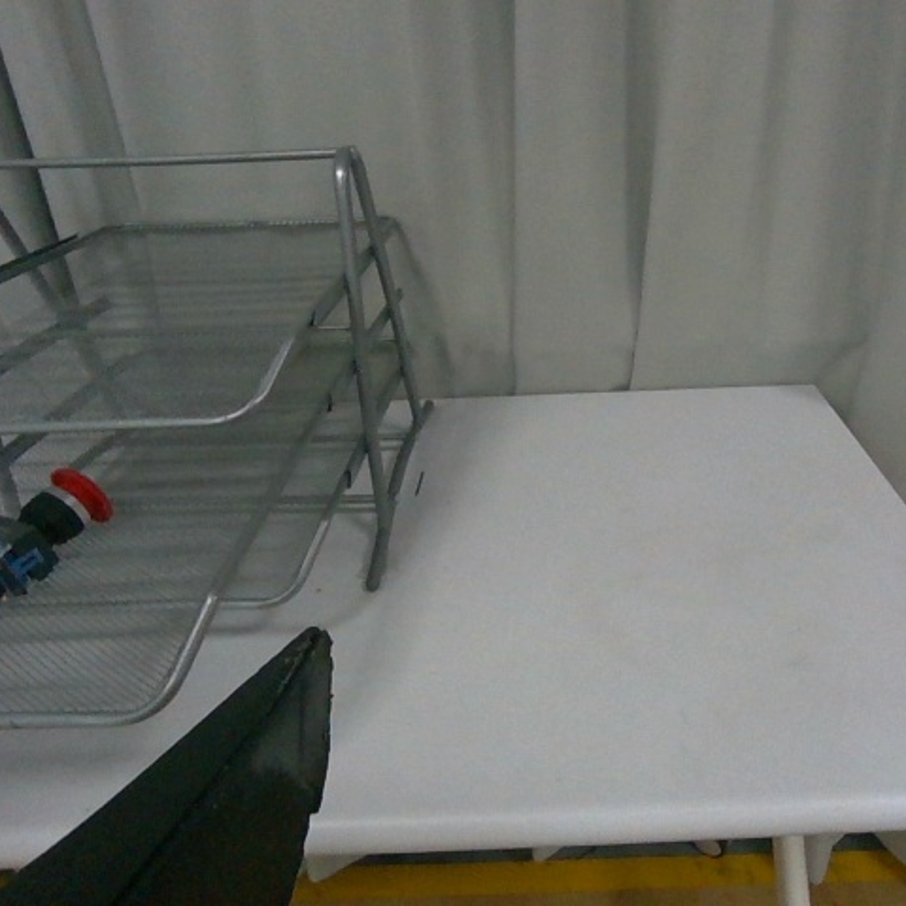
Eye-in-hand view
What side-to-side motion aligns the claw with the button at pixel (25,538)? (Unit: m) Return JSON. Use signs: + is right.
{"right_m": -0.275}
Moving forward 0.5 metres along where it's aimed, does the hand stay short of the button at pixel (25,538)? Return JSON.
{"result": false}
